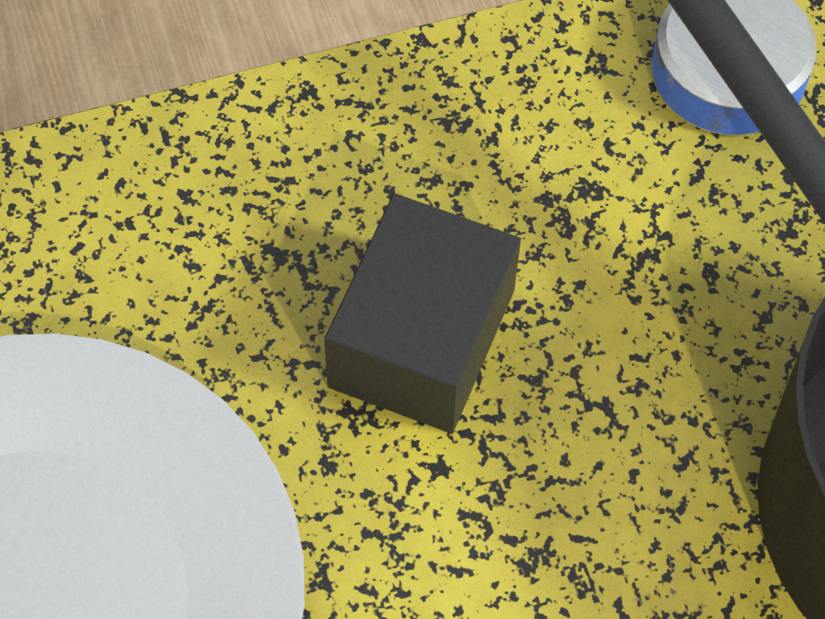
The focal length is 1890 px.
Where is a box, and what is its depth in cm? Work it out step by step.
Position in the image: (421, 313)
Edges: (380, 406), (460, 217)
Apparent size = √((460 − 380)² + (406 − 217)²) = 205 px
Real size ≈ 10.2 cm
Distance from the camera = focal length × real size ÷ apparent size = 1890 × 10.2 ÷ 205 = 94.0 cm
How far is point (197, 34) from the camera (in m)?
1.992
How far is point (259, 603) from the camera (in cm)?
88.5
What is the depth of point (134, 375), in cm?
93.4
